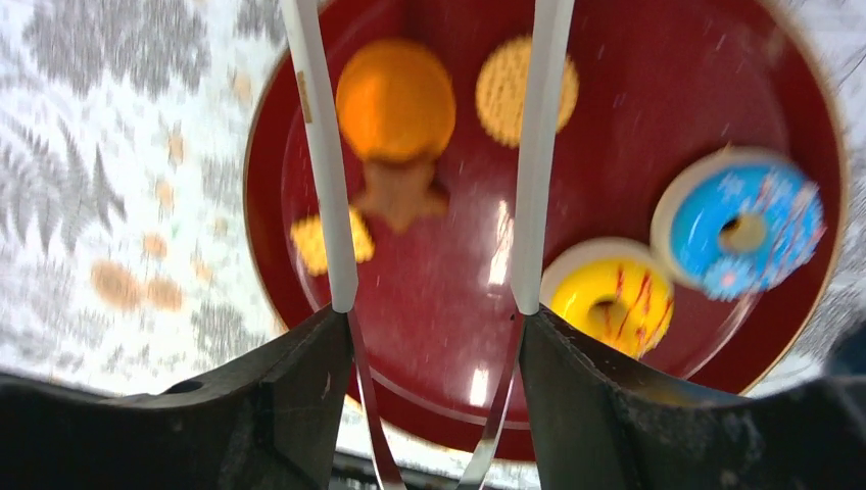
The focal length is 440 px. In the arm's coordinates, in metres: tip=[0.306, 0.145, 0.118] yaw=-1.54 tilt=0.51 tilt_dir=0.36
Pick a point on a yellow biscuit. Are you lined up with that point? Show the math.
Yellow biscuit: pixel (500, 86)
Spot straight below the gripper: (472, 208)
Error right in the picture ≈ 0.014 m
Error up in the picture ≈ 0.066 m
Picture right, in the arm's axes = (cos(yaw), sin(yaw)) = (cos(-1.54), sin(-1.54)) = (0.031, -1.000)
Picture up, in the arm's axes = (-sin(yaw), cos(yaw)) = (1.000, 0.031)
Move = error right × picture right + error up × picture up = 0.014 × (0.031, -1.000) + 0.066 × (1.000, 0.031) = (0.066, -0.012) m
Target = tip + move = (0.306, 0.145) + (0.066, -0.012) = (0.372, 0.133) m
Distance to move = √(0.066² + (-0.012)²) = 0.067 m
Lined up (within 0.02 m)? 0.067 ≥ 0.02, so no
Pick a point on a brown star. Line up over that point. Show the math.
Brown star: pixel (398, 198)
Spot straight below the gripper: (472, 208)
Error right in the picture ≈ -0.037 m
Error up in the picture ≈ 0.010 m
Picture right, in the arm's axes = (cos(yaw), sin(yaw)) = (cos(-1.54), sin(-1.54)) = (0.031, -1.000)
Picture up, in the arm's axes = (-sin(yaw), cos(yaw)) = (1.000, 0.031)
Move = error right × picture right + error up × picture up = -0.037 × (0.031, -1.000) + 0.010 × (1.000, 0.031) = (0.009, 0.037) m
Target = tip + move = (0.306, 0.145) + (0.009, 0.037) = (0.315, 0.182) m
Distance to move = √(0.009² + 0.037²) = 0.038 m
Already lined up (within 0.02 m)? 0.038 ≥ 0.02, so no
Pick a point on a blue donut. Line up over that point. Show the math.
Blue donut: pixel (765, 189)
Spot straight below the gripper: (472, 208)
Error right in the picture ≈ 0.131 m
Error up in the picture ≈ 0.025 m
Picture right, in the arm's axes = (cos(yaw), sin(yaw)) = (cos(-1.54), sin(-1.54)) = (0.031, -1.000)
Picture up, in the arm's axes = (-sin(yaw), cos(yaw)) = (1.000, 0.031)
Move = error right × picture right + error up × picture up = 0.131 × (0.031, -1.000) + 0.025 × (1.000, 0.031) = (0.029, -0.130) m
Target = tip + move = (0.306, 0.145) + (0.029, -0.130) = (0.335, 0.015) m
Distance to move = √(0.029² + (-0.130)²) = 0.133 m
Already lined up (within 0.02 m)? 0.133 ≥ 0.02, so no
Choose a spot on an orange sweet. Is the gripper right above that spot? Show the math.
Orange sweet: pixel (395, 91)
Spot straight below the gripper: (472, 208)
Error right in the picture ≈ -0.035 m
Error up in the picture ≈ 0.064 m
Picture right, in the arm's axes = (cos(yaw), sin(yaw)) = (cos(-1.54), sin(-1.54)) = (0.031, -1.000)
Picture up, in the arm's axes = (-sin(yaw), cos(yaw)) = (1.000, 0.031)
Move = error right × picture right + error up × picture up = -0.035 × (0.031, -1.000) + 0.064 × (1.000, 0.031) = (0.063, 0.037) m
Target = tip + move = (0.306, 0.145) + (0.063, 0.037) = (0.369, 0.182) m
Distance to move = √(0.063² + 0.037²) = 0.073 m
Lined up (within 0.02 m)? 0.073 ≥ 0.02, so no
